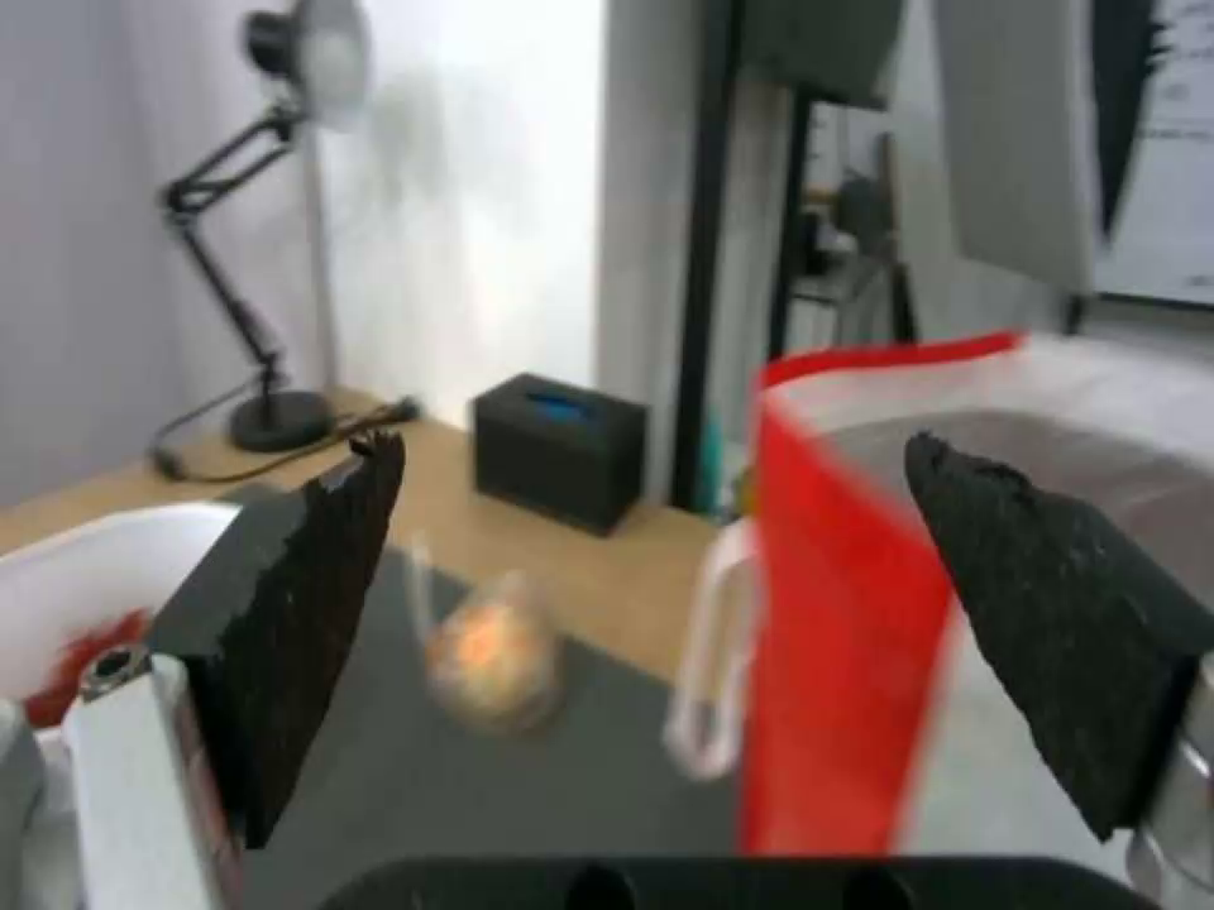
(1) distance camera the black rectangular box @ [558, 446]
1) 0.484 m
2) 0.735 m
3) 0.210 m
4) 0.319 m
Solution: 2
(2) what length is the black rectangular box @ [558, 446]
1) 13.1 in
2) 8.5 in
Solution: 2
